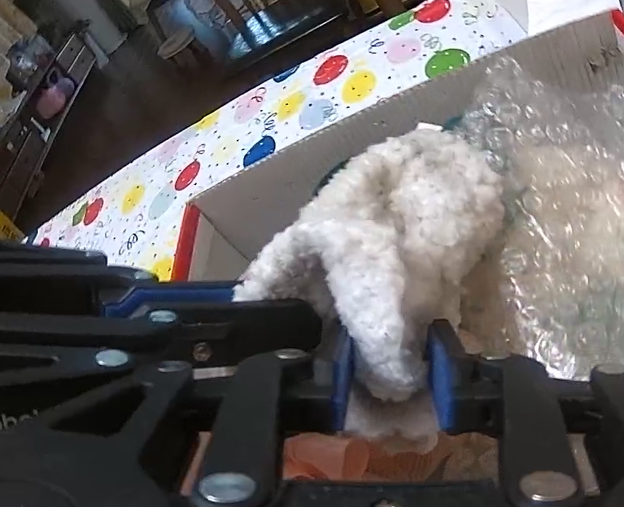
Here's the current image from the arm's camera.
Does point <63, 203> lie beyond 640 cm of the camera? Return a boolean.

false

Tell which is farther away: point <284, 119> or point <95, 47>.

point <95, 47>

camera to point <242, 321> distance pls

13.2 cm

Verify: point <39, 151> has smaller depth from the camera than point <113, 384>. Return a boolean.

false

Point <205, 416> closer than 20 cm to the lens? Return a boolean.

true

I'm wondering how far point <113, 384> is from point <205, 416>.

1.9 cm

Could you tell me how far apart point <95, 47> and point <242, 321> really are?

465.0 cm

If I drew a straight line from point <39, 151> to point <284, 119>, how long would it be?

319.4 cm

